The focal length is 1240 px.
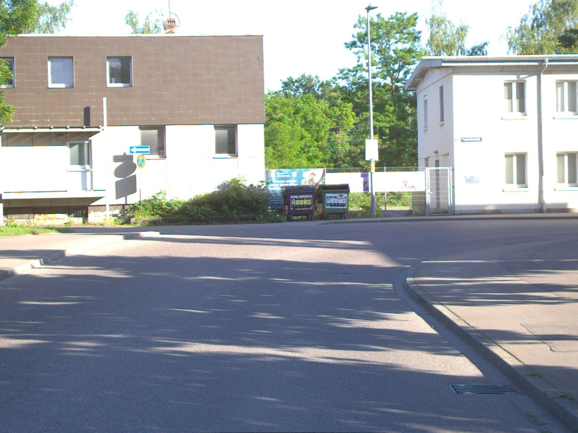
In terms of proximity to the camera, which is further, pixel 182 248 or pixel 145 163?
pixel 145 163

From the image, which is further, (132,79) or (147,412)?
(132,79)

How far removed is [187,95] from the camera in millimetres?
50231

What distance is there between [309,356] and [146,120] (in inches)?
1561

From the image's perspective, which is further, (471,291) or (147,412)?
(471,291)

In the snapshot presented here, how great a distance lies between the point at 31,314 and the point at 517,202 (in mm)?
39206

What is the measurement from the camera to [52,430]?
7.80 metres

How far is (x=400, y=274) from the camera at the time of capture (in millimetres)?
21095

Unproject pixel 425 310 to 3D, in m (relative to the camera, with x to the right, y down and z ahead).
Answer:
(1.68, 1.15, 15.18)

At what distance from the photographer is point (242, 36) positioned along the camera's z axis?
5042cm

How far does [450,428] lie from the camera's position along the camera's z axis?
8.01m

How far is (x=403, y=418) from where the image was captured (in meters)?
8.27

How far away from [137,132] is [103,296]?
109ft

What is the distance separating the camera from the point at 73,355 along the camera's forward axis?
11212mm

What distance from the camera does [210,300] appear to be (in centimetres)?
1633

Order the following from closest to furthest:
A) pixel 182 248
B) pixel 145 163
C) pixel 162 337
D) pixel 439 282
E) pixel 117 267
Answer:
pixel 162 337, pixel 439 282, pixel 117 267, pixel 182 248, pixel 145 163

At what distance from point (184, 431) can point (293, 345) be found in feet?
13.6

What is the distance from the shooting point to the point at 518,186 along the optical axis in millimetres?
52105

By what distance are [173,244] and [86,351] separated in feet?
60.4

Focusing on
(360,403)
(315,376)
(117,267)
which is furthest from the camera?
(117,267)

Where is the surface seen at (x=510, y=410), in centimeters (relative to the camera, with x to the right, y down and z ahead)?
(154, 134, 858)

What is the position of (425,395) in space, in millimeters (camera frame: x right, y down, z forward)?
(1019, 1331, 9248)

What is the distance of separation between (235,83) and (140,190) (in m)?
5.79
